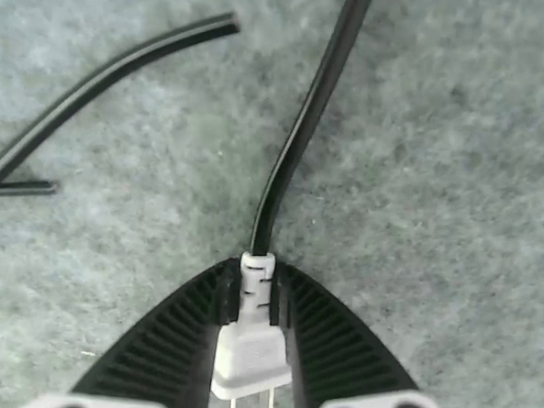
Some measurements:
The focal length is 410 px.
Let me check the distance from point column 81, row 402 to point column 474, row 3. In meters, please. ~0.115 m
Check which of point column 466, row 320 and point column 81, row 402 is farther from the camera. point column 466, row 320
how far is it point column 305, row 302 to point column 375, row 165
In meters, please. ~0.040 m
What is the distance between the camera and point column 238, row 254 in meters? ~0.119 m
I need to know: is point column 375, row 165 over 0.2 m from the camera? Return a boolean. false
